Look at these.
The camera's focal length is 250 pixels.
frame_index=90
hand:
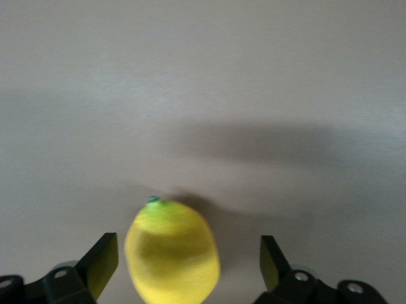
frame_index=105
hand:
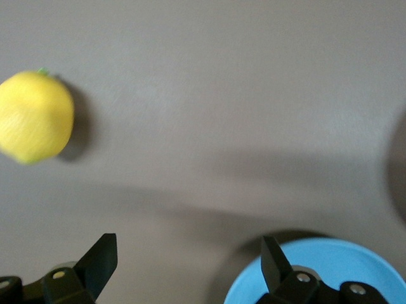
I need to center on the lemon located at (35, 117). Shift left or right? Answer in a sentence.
For the lemon located at (35, 117), it's left.

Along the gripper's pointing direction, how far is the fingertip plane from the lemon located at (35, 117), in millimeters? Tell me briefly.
Approximately 44 mm.

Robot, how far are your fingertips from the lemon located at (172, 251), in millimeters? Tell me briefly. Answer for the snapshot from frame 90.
19 mm away.

